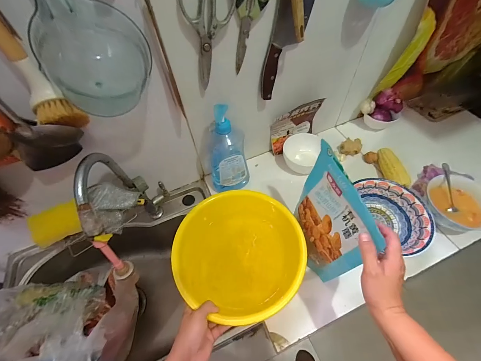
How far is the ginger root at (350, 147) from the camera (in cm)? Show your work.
Opposite edges: (337, 147), (362, 147)
Physical span ≈ 8.0 cm
Apparent span = 362 - 337 = 25 px
Focal length ≈ 220 px
Distance from the camera = focal length · physical span / apparent span = 220 · 8.0 / 25 = 70.4 cm
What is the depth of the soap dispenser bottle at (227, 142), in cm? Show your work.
Opposite edges: (219, 103), (232, 190)
Physical span ≈ 23.0 cm
Apparent span = √((232 - 219)² + (190 - 103)²) = 88 px
Distance from the camera = focal length · physical span / apparent span = 220 · 23.0 / 88 = 57.5 cm
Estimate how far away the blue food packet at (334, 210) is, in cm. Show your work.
Opposite edges: (321, 140), (384, 250)
Physical span ≈ 26.2 cm
Apparent span = √((384 - 321)² + (250 - 140)²) = 127 px
Distance from the camera = focal length · physical span / apparent span = 220 · 26.2 / 127 = 45.4 cm
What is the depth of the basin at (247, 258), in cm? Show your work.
Opposite edges: (171, 257), (307, 257)
Physical span ≈ 31.7 cm
Apparent span = 307 - 171 = 136 px
Distance from the camera = focal length · physical span / apparent span = 220 · 31.7 / 136 = 51.3 cm
